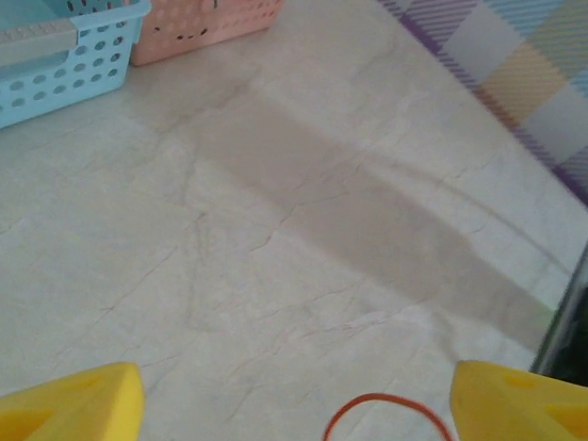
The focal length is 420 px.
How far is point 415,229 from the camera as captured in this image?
407mm

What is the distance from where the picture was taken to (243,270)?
0.307 m

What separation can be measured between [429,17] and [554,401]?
72.7 cm

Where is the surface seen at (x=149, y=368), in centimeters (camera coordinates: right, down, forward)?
(-8.6, 8.8, 24.6)

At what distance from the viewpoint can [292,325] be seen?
0.982 ft

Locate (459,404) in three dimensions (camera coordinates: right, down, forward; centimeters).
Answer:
(3.6, 4.0, 9.0)

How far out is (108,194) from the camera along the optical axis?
0.293m

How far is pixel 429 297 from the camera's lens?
0.368 metres

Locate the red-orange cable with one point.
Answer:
[376, 395]

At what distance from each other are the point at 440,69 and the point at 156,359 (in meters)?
0.556

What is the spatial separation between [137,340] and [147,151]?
0.147m

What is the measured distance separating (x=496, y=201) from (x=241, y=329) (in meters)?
0.358

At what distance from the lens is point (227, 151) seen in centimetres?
35.9

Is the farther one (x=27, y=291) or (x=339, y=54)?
(x=339, y=54)

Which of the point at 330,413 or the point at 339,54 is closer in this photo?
the point at 330,413

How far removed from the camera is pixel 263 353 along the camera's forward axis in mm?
280

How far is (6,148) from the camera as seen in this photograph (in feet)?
0.917

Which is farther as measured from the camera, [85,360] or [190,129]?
[190,129]
